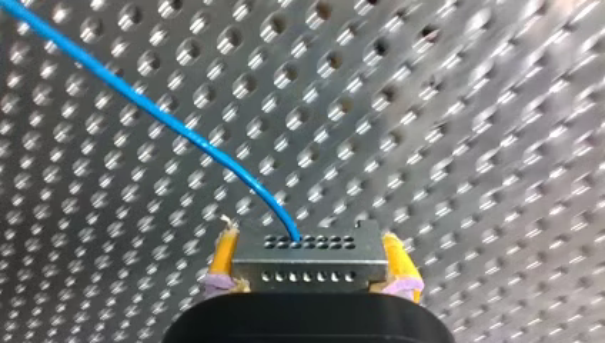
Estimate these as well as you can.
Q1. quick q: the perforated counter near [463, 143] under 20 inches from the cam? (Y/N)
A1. Y

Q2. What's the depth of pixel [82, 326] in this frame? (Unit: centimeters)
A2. I'd estimate 29.3 centimeters.

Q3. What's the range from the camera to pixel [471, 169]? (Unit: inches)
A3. Pixel [471, 169] sits about 7.9 inches away.

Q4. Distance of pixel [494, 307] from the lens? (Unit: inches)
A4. Maybe 9.4 inches.

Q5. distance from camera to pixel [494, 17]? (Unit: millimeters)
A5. That's 168 millimeters.

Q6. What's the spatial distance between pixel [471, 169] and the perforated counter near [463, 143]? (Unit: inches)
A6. It's about 0.5 inches.

